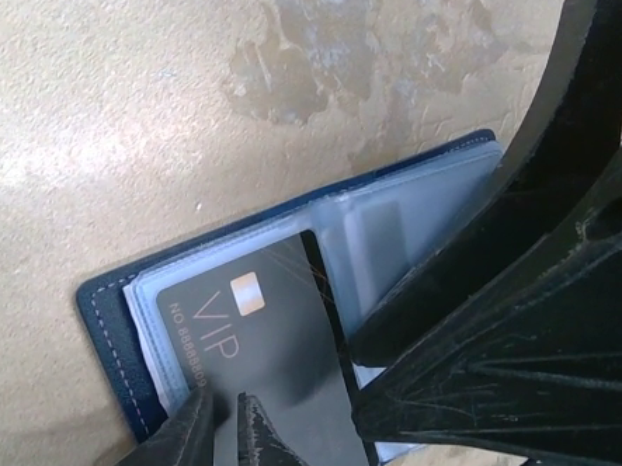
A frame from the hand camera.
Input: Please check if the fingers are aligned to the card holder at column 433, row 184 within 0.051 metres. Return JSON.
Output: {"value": false}
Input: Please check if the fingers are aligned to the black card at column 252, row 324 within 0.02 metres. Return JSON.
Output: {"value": true}
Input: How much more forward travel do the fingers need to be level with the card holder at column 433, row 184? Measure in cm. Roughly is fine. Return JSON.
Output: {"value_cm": 7}
